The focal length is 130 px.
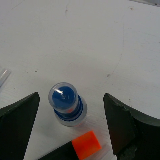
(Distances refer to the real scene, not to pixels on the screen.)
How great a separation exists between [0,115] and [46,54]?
0.557 ft

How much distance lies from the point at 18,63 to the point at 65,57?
85 mm

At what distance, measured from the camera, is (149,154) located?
0.207 ft

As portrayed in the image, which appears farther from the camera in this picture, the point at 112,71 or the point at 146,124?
the point at 112,71

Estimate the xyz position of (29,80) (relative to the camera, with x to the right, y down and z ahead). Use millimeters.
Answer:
(-86, 1, 218)

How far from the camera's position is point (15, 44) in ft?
0.81

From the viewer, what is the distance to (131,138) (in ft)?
0.25

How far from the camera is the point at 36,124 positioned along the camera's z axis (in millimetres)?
192

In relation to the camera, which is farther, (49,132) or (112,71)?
(112,71)

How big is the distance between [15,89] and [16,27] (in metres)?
0.13

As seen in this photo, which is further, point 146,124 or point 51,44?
point 51,44

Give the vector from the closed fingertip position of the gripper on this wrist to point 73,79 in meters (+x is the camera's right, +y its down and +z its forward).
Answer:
(0.000, -0.020, 0.067)

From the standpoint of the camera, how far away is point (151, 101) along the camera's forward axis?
20.0 cm

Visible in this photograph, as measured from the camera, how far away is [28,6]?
28.1 centimetres

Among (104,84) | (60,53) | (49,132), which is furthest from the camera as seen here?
(60,53)

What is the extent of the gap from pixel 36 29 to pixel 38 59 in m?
0.07

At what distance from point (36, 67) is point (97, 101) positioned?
120 mm

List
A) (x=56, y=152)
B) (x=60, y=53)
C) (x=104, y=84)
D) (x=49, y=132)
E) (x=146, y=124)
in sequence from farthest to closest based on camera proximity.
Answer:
(x=60, y=53) > (x=104, y=84) > (x=49, y=132) > (x=56, y=152) > (x=146, y=124)

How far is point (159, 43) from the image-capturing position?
0.24 m

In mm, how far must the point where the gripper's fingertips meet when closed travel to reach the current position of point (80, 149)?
72

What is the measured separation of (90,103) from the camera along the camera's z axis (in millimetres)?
201

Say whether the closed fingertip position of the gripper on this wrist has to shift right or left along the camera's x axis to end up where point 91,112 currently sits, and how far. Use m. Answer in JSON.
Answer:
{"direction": "right", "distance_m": 0.028}

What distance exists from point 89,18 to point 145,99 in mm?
186

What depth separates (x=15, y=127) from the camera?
90 millimetres

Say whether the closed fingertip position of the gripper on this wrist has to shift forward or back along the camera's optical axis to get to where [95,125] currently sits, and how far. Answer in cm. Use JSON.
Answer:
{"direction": "forward", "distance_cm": 4.0}

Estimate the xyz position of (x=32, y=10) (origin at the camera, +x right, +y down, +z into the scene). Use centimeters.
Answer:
(-10.1, -14.9, 27.6)

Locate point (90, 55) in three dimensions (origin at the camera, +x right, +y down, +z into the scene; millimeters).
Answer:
(18, -43, 232)
